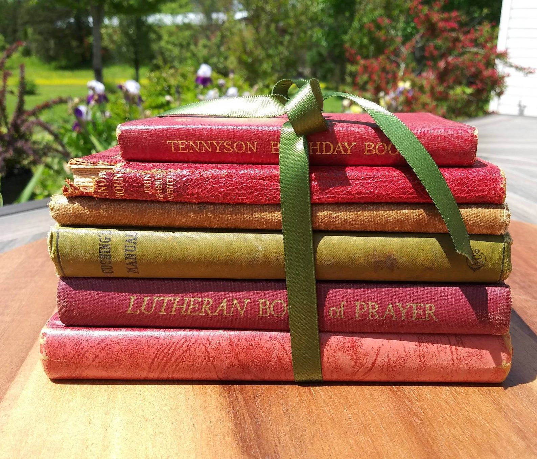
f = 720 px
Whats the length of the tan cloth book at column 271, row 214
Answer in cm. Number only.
15.1
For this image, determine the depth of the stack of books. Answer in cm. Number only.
23.9
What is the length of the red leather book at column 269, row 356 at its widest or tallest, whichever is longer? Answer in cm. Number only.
16.0
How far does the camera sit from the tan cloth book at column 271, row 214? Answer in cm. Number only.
23.7
